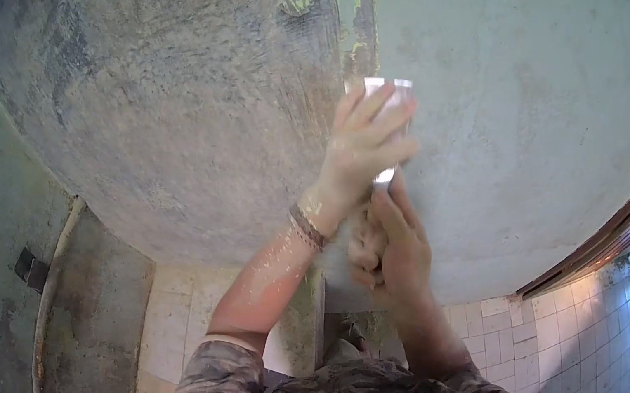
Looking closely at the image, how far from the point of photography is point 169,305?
2.234ft

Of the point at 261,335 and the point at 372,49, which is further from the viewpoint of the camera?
the point at 261,335

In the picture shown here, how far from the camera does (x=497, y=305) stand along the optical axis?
113.3 cm

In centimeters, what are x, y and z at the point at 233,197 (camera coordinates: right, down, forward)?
(-14.1, 0.1, 42.6)

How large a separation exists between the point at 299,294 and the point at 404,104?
1.930 feet

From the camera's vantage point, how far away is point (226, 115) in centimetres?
28.9

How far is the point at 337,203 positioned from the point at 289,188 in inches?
5.76

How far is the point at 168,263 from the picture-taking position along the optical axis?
2.522ft

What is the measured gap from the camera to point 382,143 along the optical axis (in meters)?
0.23

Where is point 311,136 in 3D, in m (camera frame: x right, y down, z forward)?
(-0.005, -0.076, 0.313)

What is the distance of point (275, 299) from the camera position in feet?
0.92

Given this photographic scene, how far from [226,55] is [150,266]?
79.3cm

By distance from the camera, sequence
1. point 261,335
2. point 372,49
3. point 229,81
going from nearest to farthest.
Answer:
point 372,49 → point 229,81 → point 261,335

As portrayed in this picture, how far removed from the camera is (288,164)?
1.169 feet

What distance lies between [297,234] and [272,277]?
60 mm

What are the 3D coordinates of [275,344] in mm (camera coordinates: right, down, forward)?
(-108, 388, 583)

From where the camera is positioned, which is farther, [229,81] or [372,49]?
[229,81]

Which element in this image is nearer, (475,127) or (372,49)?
(372,49)

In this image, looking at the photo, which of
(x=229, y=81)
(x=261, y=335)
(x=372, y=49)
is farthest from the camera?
(x=261, y=335)

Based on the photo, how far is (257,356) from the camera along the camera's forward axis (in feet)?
0.80

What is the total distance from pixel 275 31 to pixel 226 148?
18.1cm

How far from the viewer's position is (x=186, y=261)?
73.2cm

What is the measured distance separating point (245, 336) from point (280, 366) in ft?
1.25
